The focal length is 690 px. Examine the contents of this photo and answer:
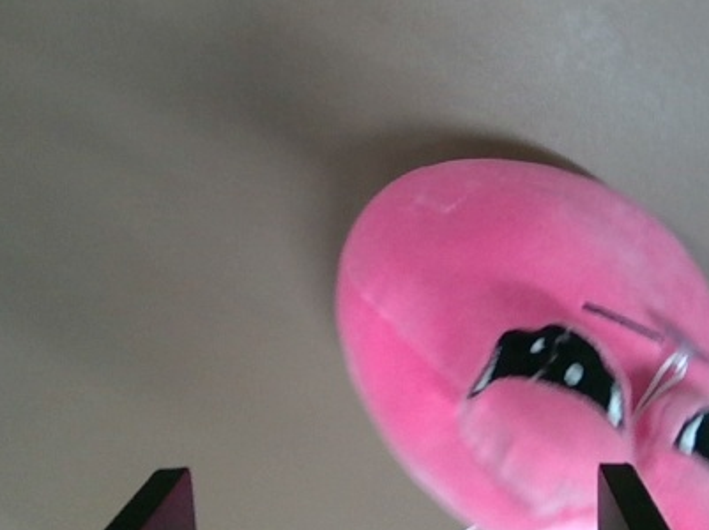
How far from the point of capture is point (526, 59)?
1.075 ft

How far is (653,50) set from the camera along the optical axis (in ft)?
1.04

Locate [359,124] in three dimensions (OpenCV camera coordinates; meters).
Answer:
(0.003, -0.072, 0.351)

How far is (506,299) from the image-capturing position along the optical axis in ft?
0.77

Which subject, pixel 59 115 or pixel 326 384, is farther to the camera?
pixel 326 384

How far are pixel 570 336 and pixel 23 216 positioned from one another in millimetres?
312

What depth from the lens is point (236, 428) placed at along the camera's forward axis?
0.43m

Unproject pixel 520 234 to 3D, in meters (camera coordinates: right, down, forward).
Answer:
(0.062, -0.011, 0.248)

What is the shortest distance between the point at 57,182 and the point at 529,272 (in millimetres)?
269

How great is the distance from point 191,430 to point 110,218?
0.14 m

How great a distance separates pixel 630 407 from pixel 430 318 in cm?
7.5

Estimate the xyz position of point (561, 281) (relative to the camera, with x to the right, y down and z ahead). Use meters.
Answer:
(0.074, 0.006, 0.237)

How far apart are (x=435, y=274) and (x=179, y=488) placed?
130 mm

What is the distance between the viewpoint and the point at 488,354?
225 millimetres

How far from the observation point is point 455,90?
1.109 feet

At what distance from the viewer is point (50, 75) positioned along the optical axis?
0.36 m

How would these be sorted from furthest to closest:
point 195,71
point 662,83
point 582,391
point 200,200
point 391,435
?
point 200,200
point 195,71
point 662,83
point 391,435
point 582,391

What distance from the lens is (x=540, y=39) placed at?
32.3 centimetres

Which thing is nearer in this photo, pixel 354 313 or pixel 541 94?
pixel 354 313

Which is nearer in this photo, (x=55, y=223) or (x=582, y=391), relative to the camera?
(x=582, y=391)

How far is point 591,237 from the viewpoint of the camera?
25.2cm

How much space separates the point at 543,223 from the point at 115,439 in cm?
30.9

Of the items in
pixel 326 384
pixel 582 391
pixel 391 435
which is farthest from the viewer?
pixel 326 384
